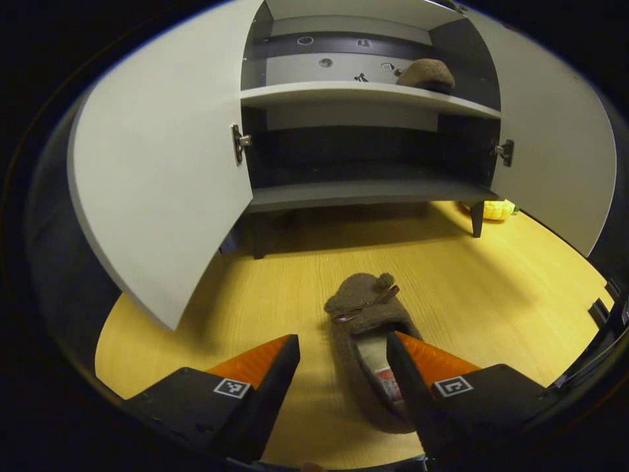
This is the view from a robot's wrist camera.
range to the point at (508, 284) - 9 inches
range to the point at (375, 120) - 18 inches
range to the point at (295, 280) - 13 inches
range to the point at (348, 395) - 6 inches
